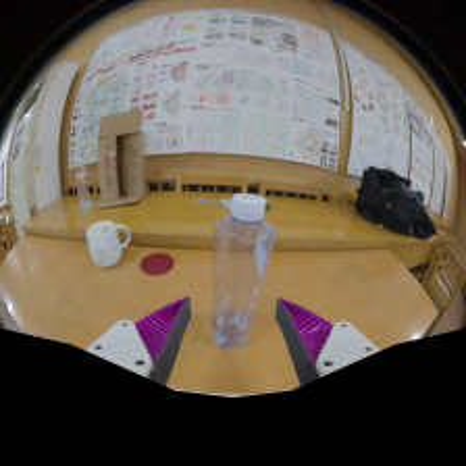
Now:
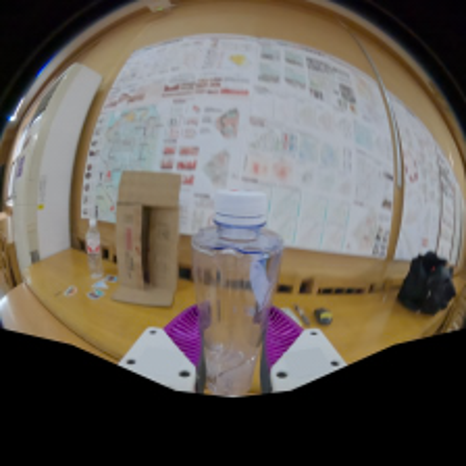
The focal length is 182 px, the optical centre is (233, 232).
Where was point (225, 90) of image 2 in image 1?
[177, 50]
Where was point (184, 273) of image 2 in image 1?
[151, 187]
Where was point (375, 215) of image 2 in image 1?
[318, 130]
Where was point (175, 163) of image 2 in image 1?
[140, 106]
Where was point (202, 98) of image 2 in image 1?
[160, 58]
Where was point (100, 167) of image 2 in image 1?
[83, 124]
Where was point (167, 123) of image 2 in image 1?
[133, 81]
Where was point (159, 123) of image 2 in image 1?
[127, 82]
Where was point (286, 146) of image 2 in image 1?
[225, 80]
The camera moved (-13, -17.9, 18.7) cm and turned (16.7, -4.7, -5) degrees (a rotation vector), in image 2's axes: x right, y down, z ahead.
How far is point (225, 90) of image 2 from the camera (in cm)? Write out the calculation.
Match in image 1: (177, 50)
Lens distortion: too large to triangulate
Depth by eye ~ 61.9 cm
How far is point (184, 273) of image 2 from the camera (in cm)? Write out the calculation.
Match in image 1: (151, 187)
Lens distortion: too large to triangulate
Depth by eye ~ 78.2 cm
